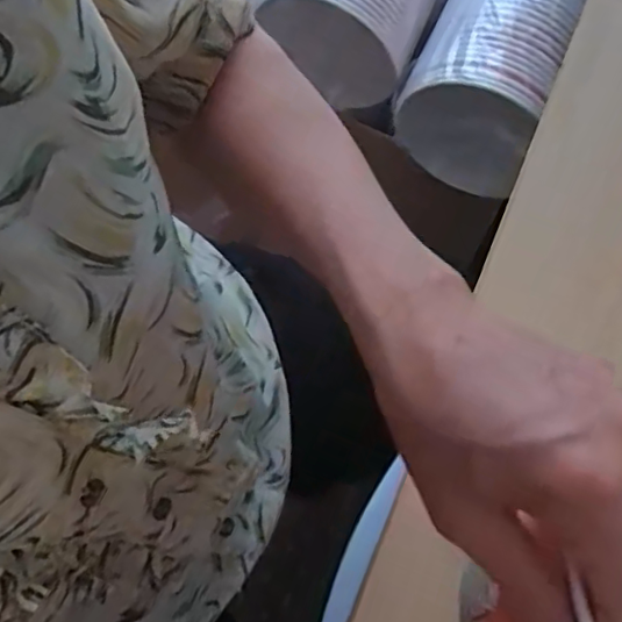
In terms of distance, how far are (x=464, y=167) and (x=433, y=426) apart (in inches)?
18.91

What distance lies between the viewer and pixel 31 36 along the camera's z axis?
0.188 m

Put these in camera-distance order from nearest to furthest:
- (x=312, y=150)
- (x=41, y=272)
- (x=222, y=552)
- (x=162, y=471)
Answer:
(x=41, y=272) < (x=312, y=150) < (x=162, y=471) < (x=222, y=552)

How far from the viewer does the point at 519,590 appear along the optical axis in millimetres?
235

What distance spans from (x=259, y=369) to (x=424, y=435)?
0.911ft

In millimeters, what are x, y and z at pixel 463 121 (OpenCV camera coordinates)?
(150, -186, 606)

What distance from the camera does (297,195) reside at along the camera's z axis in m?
0.283

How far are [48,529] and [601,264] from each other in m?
0.383

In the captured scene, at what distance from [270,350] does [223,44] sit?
0.845ft

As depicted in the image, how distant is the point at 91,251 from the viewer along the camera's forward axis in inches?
8.87

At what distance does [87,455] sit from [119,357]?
0.133ft

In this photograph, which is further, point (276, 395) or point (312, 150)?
point (276, 395)

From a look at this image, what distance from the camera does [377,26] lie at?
60.3 centimetres

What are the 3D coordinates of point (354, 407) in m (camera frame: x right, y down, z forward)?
(0.043, 0.088, 0.624)

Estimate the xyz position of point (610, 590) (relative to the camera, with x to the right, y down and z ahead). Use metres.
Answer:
(0.095, 0.087, 0.207)

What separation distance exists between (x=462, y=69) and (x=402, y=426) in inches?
16.76

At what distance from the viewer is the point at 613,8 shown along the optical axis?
55.1 cm

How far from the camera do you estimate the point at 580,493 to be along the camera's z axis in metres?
0.193

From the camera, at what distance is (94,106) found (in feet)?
0.683

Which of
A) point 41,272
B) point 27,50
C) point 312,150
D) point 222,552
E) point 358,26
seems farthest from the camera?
point 358,26

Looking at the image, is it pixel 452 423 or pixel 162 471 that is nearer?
pixel 452 423

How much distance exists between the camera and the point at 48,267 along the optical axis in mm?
216
